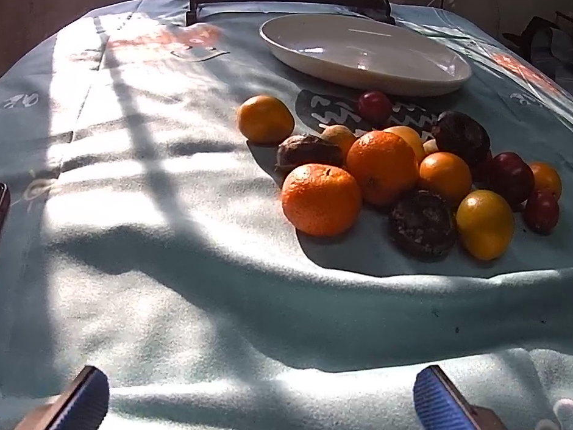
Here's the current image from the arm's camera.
Suppose the dark fruit at column 458, row 133 and the orange at column 319, row 197 swapped spots. In the image, which side of the dark fruit at column 458, row 133 would the orange at column 319, row 197 then be on: left or right?
Options: left | right
right
If the gripper were directly over the orange at column 319, row 197 but should be over the dark fruit at column 458, row 133, which way should it shift to correct the error, left or right?
Options: right | left
right
